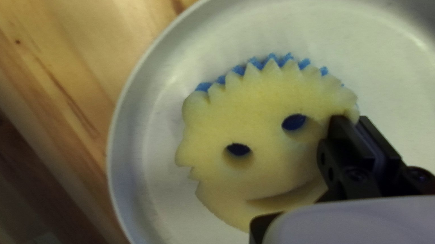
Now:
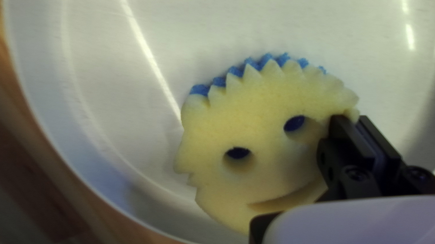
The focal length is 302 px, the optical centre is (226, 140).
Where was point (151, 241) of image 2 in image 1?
out of view
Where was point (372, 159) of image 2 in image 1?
on the gripper
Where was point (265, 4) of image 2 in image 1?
hidden
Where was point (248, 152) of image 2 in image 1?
moved
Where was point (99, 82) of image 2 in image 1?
[168, 188]
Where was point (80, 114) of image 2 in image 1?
[151, 212]
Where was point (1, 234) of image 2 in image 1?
out of view
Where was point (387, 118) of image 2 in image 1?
hidden
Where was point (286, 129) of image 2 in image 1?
moved
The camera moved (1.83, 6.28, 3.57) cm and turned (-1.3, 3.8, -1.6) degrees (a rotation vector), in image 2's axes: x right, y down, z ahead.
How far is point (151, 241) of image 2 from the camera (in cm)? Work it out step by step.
Same point in image 1: out of view, so can't triangulate
Depth by eye ≈ 23.5 cm
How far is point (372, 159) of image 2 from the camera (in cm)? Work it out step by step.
Same point in image 1: it moves with the camera, so can't triangulate
Depth by eye ≈ 11.7 cm
